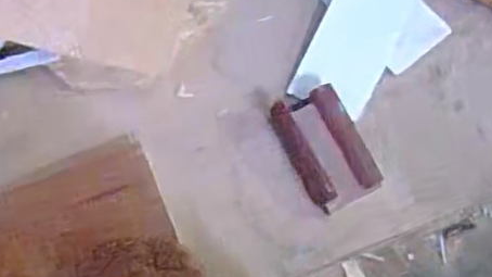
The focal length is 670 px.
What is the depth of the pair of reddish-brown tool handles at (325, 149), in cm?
59.0
